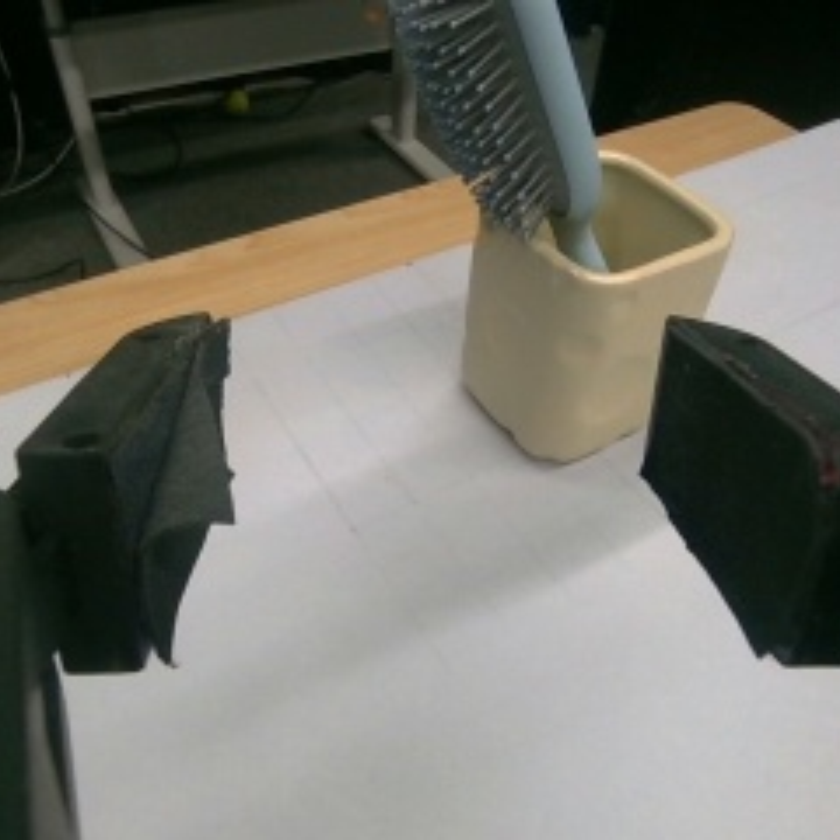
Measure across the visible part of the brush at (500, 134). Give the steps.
True span ≈ 4.7 cm
Opposite edges: (450, 149), (585, 111)
Span in the image = √((585 − 450)² + (149 − 111)²) = 140 px
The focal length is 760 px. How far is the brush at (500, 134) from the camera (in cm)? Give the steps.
Distance = focal length × true span / span in the image = 760 × 4.7 / 140 = 25.5 cm
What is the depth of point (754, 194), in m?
0.522
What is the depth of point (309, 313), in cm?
41.7
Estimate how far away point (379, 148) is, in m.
1.908
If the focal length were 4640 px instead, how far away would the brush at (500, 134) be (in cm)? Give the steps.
Distance = focal length × true span / span in the image = 4640 × 4.7 / 140 = 155.8 cm
